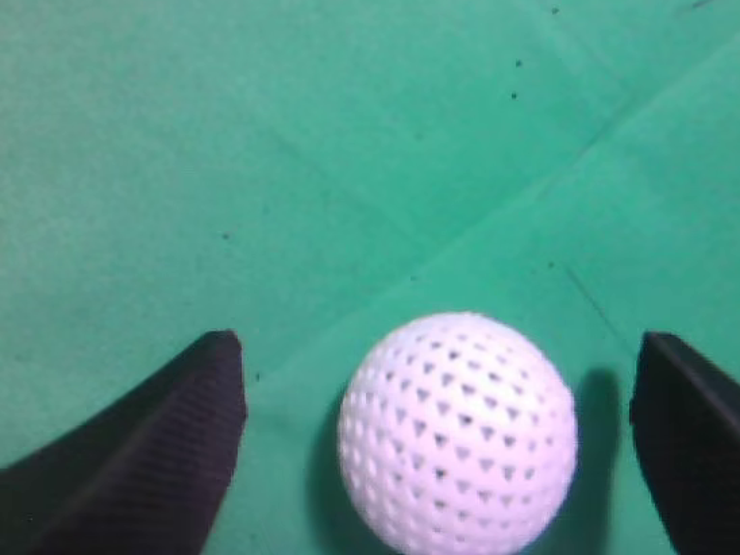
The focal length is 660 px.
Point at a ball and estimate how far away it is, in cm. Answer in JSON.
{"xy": [457, 413], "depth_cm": 9.5}
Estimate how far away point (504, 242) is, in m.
0.137
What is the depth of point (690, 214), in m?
0.142
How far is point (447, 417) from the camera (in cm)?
9.5
